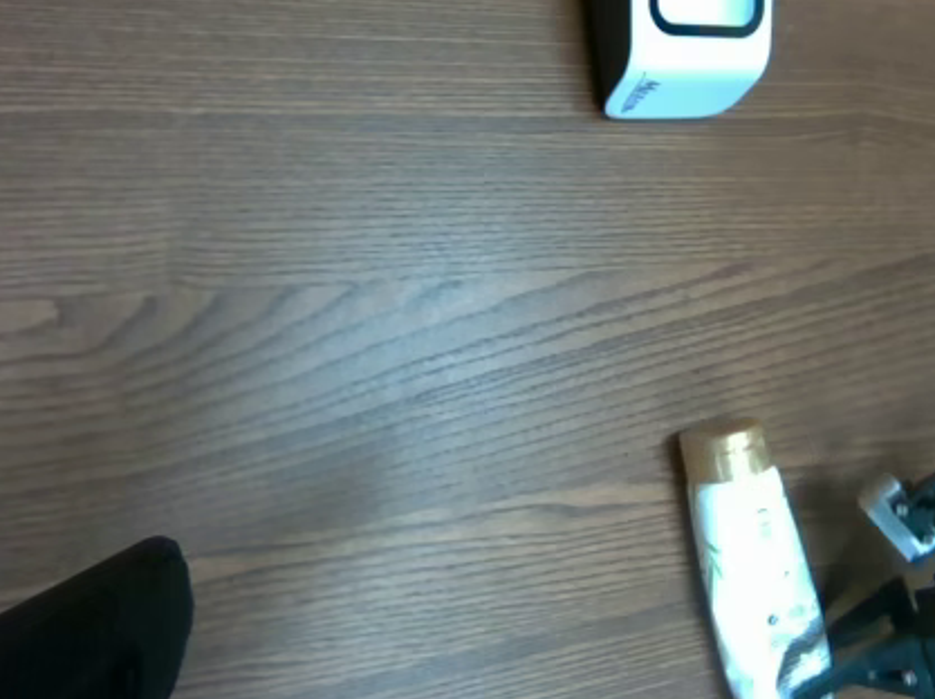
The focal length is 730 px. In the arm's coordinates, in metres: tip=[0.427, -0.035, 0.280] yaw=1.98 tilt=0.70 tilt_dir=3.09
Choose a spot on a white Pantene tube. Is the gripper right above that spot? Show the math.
White Pantene tube: pixel (763, 599)
Where the gripper would land: (351, 473)
Gap right in the image ≈ 0.209 m
Gap up in the image ≈ -0.063 m
Image right, in the arm's axes = (cos(yaw), sin(yaw)) = (cos(1.98), sin(1.98)) = (-0.398, 0.917)
Image up, in the arm's axes = (-sin(yaw), cos(yaw)) = (-0.917, -0.398)
Move = gap right * image right + gap up * image up = 0.209 * (-0.398, 0.917) + (-0.063) * (-0.917, -0.398) = (-0.025, 0.217) m
Goal = tip + move = (0.427, -0.035) + (-0.025, 0.217) = (0.402, 0.182) m
Length of the move = sqrt((-0.025)^2 + 0.217^2) = 0.218 m
Lined up (within 0.02 m)? 0.218 >= 0.02, so no
